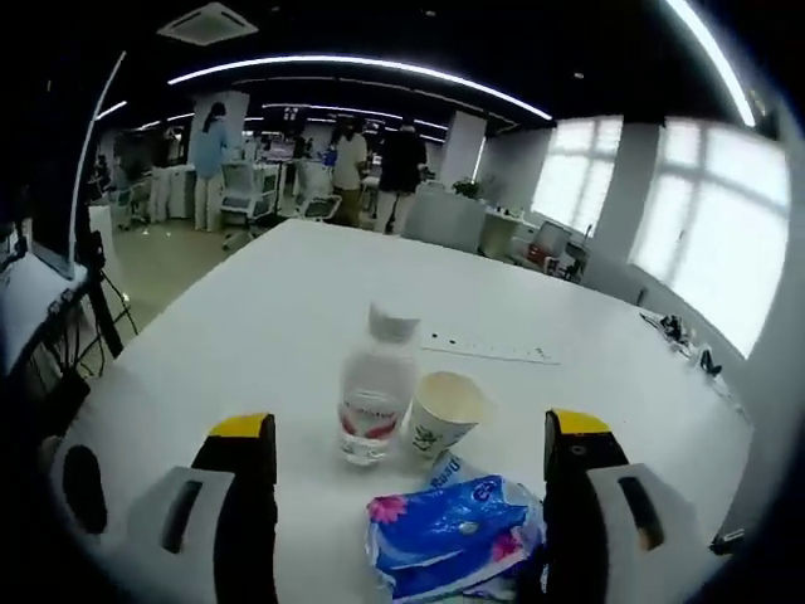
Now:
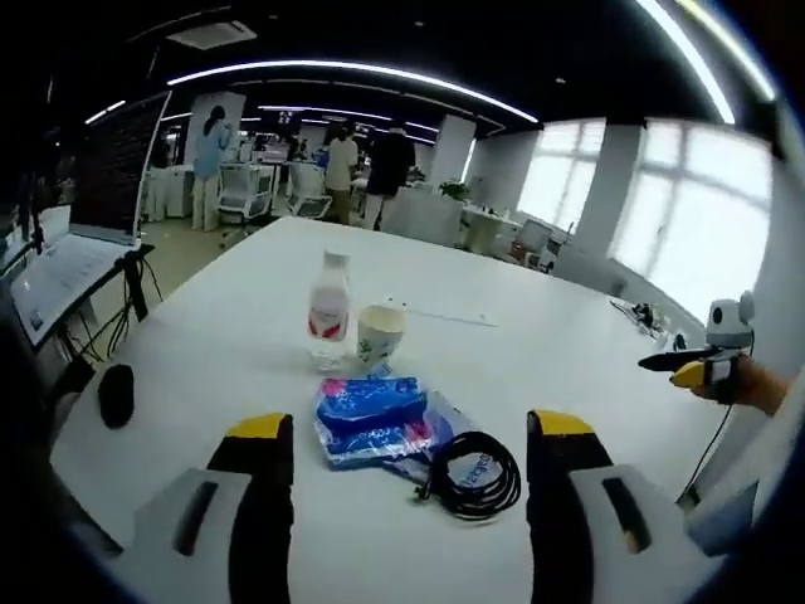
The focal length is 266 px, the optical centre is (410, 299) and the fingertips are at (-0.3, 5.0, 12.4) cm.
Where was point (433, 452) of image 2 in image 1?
[522, 563]
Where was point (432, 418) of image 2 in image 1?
[525, 531]
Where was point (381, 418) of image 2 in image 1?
[463, 553]
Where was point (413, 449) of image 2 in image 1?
[499, 569]
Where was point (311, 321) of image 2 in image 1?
[345, 418]
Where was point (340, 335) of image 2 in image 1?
[393, 433]
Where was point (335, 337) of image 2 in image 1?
[385, 437]
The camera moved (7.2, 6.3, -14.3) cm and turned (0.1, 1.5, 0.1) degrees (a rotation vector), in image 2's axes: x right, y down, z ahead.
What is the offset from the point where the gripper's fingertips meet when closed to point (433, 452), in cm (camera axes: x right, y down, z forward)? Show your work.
In image 1: (522, 563)
Lens distortion: too large to triangulate
Estimated depth ≈ 27.0 cm
Right of the camera ≈ 2.6 cm
Down from the camera ≈ 17.6 cm
From the fingertips = (right, down, depth) − fingertips = (2.6, 17.6, 27.0) − (-0.3, 5.0, 12.4) = (2.9, 12.6, 14.6) cm
Would the fingertips close on that exact spot? no
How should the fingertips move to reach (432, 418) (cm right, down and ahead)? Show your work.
In image 1: (525, 531)
Lens distortion: too large to triangulate
Estimated depth ≈ 30.7 cm
Right of the camera ≈ 2.7 cm
Down from the camera ≈ 14.7 cm
From the fingertips = (right, down, depth) − fingertips = (2.7, 14.7, 30.7) − (-0.3, 5.0, 12.4) = (3.0, 9.7, 18.3) cm
Would the fingertips close on that exact spot? no
